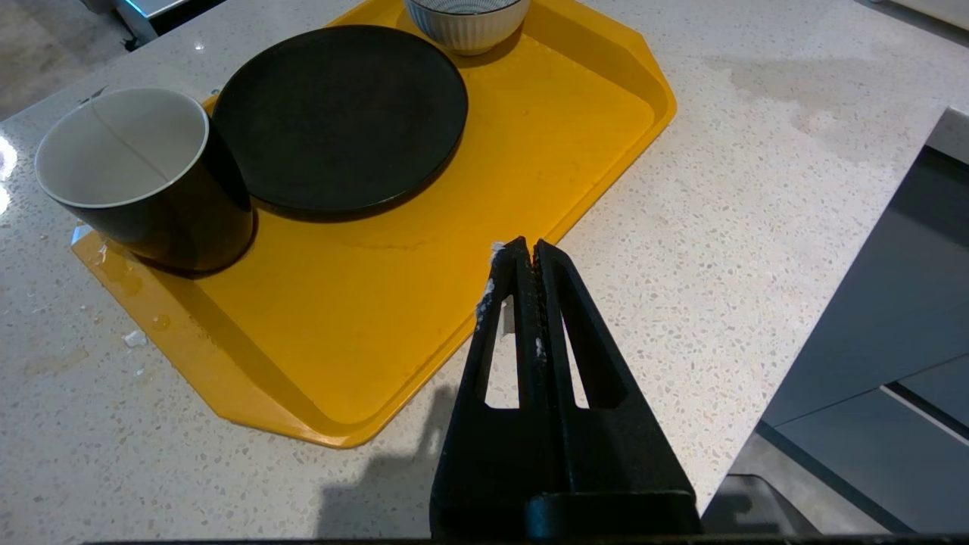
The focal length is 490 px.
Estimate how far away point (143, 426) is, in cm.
29.8
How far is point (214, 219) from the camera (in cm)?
30.5
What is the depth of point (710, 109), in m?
0.427
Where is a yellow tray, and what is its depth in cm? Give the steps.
Location: (394, 303)
Edges: (173, 365), (675, 103)
Apparent size = √((675 − 173)² + (365 − 103)²) = 566 px
Actual size ≈ 41.4 cm
Depth = focal length × actual size / apparent size = 490 × 41.4 / 566 = 35.8 cm
